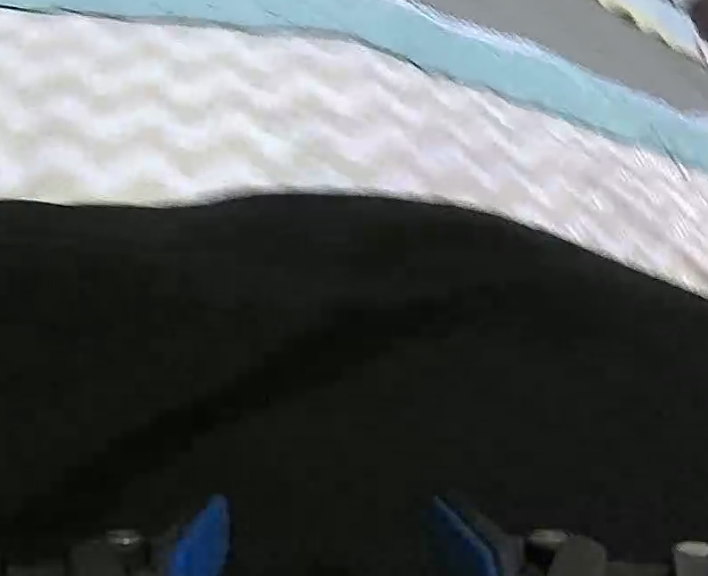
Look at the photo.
Going straight from the surface at 658,129 to the surface at 282,273 covers 40 centimetres.
The surface at 304,15 has a depth from the camera of 38 centimetres.
From the viewpoint of this photo, the surface at 282,273 is 25 centimetres away.
The surface at 658,129 appears at a camera distance of 50 centimetres.
Relative to the surface at 41,404, the surface at 410,17 is further back by 24 centimetres.
The surface at 575,520 has a depth from the camera of 23 centimetres.
The camera sees the surface at 274,407 at a depth of 22 centimetres.
